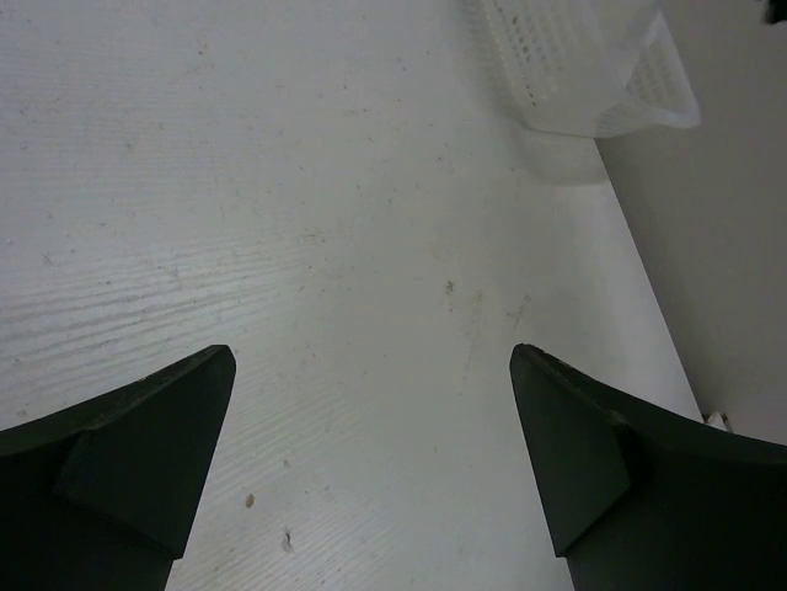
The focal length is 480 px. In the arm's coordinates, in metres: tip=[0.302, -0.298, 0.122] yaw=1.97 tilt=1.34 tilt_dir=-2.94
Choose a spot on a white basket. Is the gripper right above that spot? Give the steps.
White basket: at (594, 68)
Spot straight below the gripper: (229, 405)
Gap right in the picture ≈ 0.242 m
Gap up in the picture ≈ 0.299 m
Picture right, in the arm's axes = (cos(yaw), sin(yaw)) = (cos(1.97), sin(1.97)) = (-0.389, 0.921)
Picture up, in the arm's axes = (-sin(yaw), cos(yaw)) = (-0.921, -0.389)
Move = gap right * picture right + gap up * picture up = 0.242 * (-0.389, 0.921) + 0.299 * (-0.921, -0.389) = (-0.370, 0.107) m
New position = tip + move = (0.302, -0.298) + (-0.370, 0.107) = (-0.068, -0.191) m
Length of the move = sqrt((-0.370)^2 + 0.107^2) = 0.385 m
Lined up (within 0.02 m)? 0.385 >= 0.02, so no
